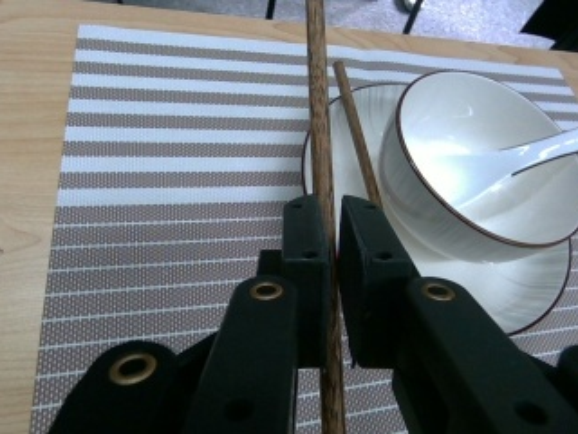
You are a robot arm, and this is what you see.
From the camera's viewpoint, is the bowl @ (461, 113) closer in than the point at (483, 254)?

No

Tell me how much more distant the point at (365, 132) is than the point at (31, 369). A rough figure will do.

0.10 metres

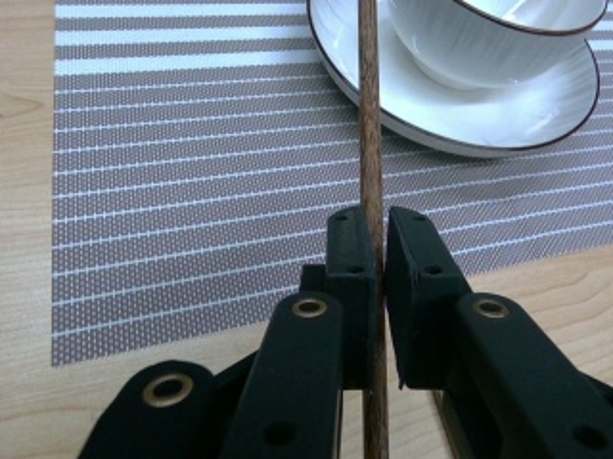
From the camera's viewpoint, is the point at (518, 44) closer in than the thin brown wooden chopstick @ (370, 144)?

No

